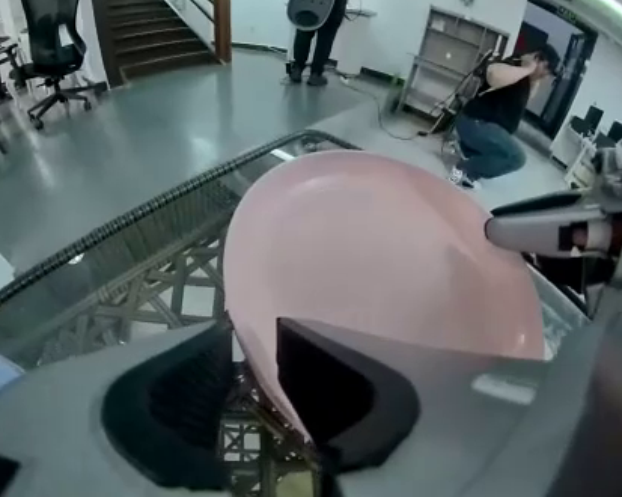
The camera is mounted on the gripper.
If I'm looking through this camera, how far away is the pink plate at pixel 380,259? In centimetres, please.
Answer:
roughly 16.6 cm
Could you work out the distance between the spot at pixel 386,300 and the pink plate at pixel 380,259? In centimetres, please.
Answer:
roughly 2.8 cm
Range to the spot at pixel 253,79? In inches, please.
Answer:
roughly 66.2 in
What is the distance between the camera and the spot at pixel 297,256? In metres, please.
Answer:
roughly 0.144 m
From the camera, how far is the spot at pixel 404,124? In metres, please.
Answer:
roughly 2.226 m
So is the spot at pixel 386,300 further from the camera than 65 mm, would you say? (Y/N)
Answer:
Y
